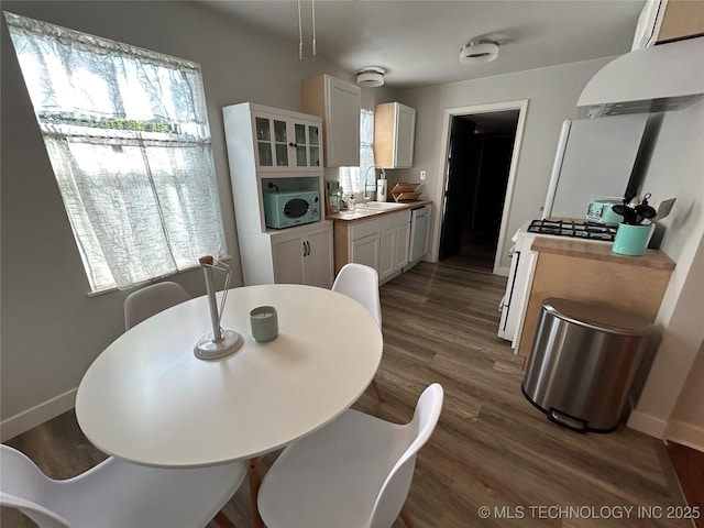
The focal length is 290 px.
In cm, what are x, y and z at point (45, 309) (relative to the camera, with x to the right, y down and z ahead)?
(-171, 25, 159)

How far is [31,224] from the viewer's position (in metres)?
1.50

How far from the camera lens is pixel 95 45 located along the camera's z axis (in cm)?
156

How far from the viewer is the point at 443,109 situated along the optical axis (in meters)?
3.80

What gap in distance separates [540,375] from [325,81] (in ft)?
9.41

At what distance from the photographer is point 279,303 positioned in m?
1.41

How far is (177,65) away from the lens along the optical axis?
6.27ft

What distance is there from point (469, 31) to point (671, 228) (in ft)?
6.46

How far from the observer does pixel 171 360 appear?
3.28 feet

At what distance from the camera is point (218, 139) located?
2213 mm

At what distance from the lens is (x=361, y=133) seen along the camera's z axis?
3664 millimetres

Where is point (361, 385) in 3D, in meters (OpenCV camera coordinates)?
(0.03, 0.37, 0.87)

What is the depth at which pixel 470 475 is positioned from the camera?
1.36 meters

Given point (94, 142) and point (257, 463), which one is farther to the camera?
point (94, 142)

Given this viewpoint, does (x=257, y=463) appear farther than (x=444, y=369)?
No

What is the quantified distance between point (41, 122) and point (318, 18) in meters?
1.83

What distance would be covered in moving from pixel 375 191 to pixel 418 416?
3.60 m

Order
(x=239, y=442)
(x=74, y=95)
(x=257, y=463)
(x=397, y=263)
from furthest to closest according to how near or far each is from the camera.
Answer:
1. (x=397, y=263)
2. (x=74, y=95)
3. (x=257, y=463)
4. (x=239, y=442)

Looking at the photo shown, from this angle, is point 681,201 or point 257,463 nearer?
point 257,463

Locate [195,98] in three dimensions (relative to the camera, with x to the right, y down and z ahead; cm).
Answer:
(-111, -117, 202)

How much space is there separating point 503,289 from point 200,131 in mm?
3434

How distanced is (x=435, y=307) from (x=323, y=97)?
7.67ft

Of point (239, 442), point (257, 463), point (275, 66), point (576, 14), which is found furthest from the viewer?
point (275, 66)
